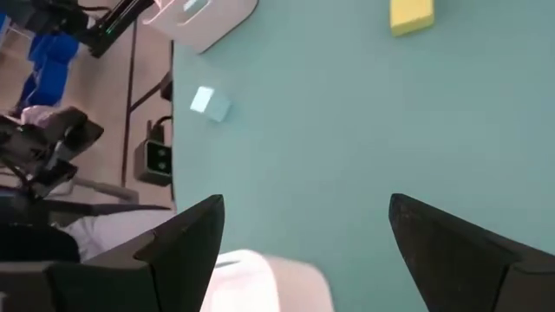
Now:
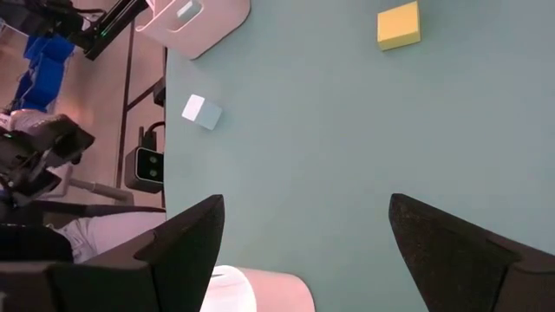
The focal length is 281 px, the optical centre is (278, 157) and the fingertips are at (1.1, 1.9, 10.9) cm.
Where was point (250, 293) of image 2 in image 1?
[269, 279]
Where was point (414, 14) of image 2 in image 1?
out of view
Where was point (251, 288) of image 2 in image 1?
[271, 274]
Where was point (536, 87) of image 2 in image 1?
out of view
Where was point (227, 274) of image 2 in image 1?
[244, 260]
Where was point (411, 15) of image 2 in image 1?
out of view
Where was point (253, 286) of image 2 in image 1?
[272, 272]
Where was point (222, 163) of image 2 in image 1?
[232, 154]
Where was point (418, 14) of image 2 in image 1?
out of view
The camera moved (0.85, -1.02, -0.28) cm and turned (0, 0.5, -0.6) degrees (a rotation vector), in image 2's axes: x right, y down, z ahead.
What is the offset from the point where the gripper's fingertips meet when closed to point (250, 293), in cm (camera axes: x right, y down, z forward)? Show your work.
Match in image 1: (269, 279)
Lens distortion: small
Without the rotation = (269, 279) rotated by (0, -0.5, 0.6) degrees = (265, 279)
Shift in x = 265 - 250 = 15 px
Pixels from centre = 265 - 278 = -13 px
Depth = (focal length * move right - pixels from centre * move ahead) / shift = (281 * 0.85 - (-13) * (-0.28)) / 15 = (238.85 - 3.64) / 15 = 235.21 / 15 = 15.7 cm
Right of the camera = (x - centre x) * depth / focal length = (250 - 278) * 15.7 / 281 = -1.6 cm
Down from the camera = (y - centre y) * depth / focal length = (293 - 157) * 15.7 / 281 = 7.6 cm
Offset = (right, down, depth) - fingertips = (-1.6, 7.6, 15.7) - (1.1, 1.9, 10.9) = (-2.7, 5.7, 4.8) cm
Is that point where the fingertips would close? no
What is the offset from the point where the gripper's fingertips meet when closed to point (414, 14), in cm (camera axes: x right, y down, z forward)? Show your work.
Match in image 1: out of view, so can't triangulate
Depth by eye ~ 21.7 cm
Right of the camera ~ 10.7 cm
Down from the camera ~ -11.2 cm
Offset = (right, down, depth) - fingertips = (10.7, -11.2, 21.7) - (1.1, 1.9, 10.9) = (9.6, -13.1, 10.8) cm
Is that point where the fingertips would close? no
